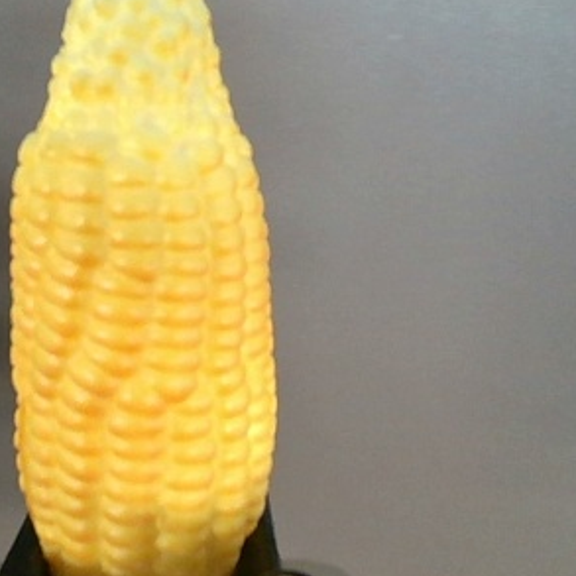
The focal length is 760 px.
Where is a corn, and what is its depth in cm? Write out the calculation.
Position in the image: (144, 376)
Edges: (13, 314), (268, 301)
Apparent span = √((268 - 13)² + (314 - 301)²) = 255 px
True span ≈ 3.9 cm
Depth = focal length · true span / apparent span = 760 · 3.9 / 255 = 11.6 cm
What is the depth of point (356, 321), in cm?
40.3
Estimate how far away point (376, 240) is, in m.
0.389
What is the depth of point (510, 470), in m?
0.427
